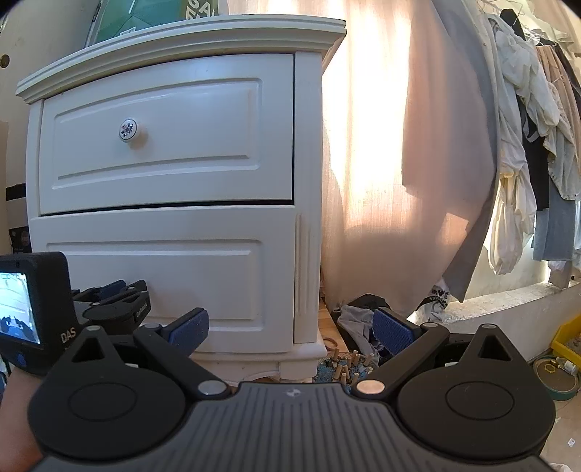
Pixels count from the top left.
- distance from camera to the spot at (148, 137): 28.4cm.
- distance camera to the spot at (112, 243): 30.7cm.
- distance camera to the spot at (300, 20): 23.7cm.
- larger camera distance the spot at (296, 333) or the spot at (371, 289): The spot at (371, 289).
